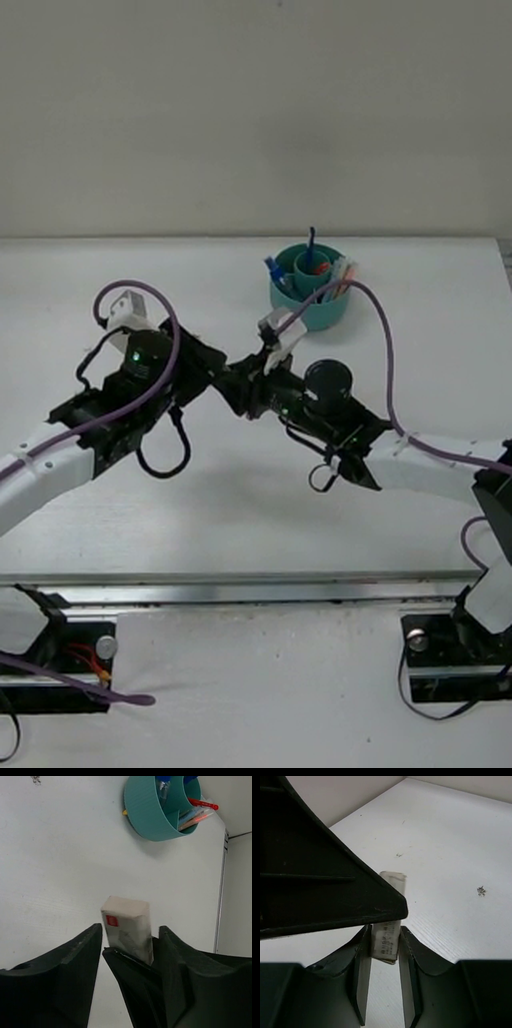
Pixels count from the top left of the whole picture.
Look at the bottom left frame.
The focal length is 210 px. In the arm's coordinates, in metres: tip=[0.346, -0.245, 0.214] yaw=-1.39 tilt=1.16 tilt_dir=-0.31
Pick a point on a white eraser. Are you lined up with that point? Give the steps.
White eraser: pixel (127, 928)
Where the gripper would land, going straight down: (30, 922)
Error right in the image ≈ -0.016 m (as if seen from straight overhead; perspective puts the point's pixel right of the landing spot)
Error up in the image ≈ 0.001 m
Image right, in the arm's axes = (cos(yaw), sin(yaw)) = (cos(-1.39), sin(-1.39)) = (0.180, -0.984)
Image up, in the arm's axes = (-sin(yaw), cos(yaw)) = (0.984, 0.180)
Move = error right · image right + error up · image up = -0.016 · (0.180, -0.984) + 0.001 · (0.984, 0.180) = (-0.002, 0.016) m
Goal = tip + move = (0.346, -0.245) + (-0.002, 0.016) = (0.344, -0.229) m
Distance to move = √((-0.002)² + 0.016²) = 0.016 m
Lined up (within 0.02 m)? 0.016 < 0.02, so yes
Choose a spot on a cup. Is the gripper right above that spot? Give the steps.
Cup: pixel (155, 808)
Where the gripper would land, going straight down: (30, 922)
Error right in the image ≈ 0.156 m
Error up in the image ≈ 0.189 m
Image right, in the arm's axes = (cos(yaw), sin(yaw)) = (cos(-1.39), sin(-1.39)) = (0.180, -0.984)
Image up, in the arm's axes = (-sin(yaw), cos(yaw)) = (0.984, 0.180)
Move = error right · image right + error up · image up = 0.156 · (0.180, -0.984) + 0.189 · (0.984, 0.180) = (0.214, -0.119) m
Goal = tip + move = (0.346, -0.245) + (0.214, -0.119) = (0.560, -0.364) m
Distance to move = √(0.214² + (-0.119)²) = 0.245 m
Lined up (within 0.02 m)? 0.245 ≥ 0.02, so no
